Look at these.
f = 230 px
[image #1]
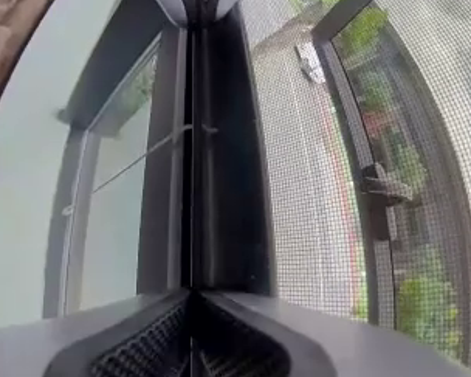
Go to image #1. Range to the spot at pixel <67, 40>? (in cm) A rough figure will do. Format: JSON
{"estimate_cm": 80}
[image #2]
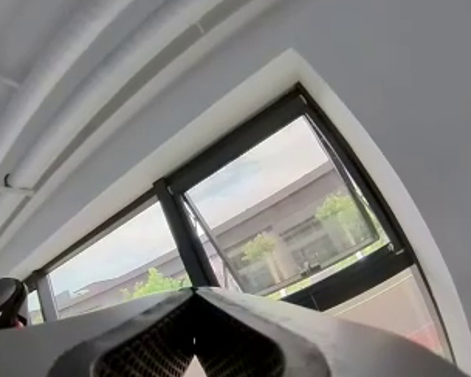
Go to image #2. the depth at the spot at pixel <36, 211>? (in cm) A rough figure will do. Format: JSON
{"estimate_cm": 119}
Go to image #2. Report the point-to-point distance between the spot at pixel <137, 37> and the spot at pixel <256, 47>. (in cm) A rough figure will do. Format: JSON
{"estimate_cm": 44}
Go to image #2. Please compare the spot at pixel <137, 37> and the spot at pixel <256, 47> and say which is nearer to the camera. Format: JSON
{"estimate": "spot at pixel <137, 37>"}
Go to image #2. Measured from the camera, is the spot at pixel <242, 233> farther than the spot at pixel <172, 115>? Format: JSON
{"estimate": true}
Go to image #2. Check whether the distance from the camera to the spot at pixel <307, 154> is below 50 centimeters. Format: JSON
{"estimate": false}
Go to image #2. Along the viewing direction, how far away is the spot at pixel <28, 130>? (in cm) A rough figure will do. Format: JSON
{"estimate_cm": 77}
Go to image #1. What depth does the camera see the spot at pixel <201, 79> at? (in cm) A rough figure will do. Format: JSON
{"estimate_cm": 14}
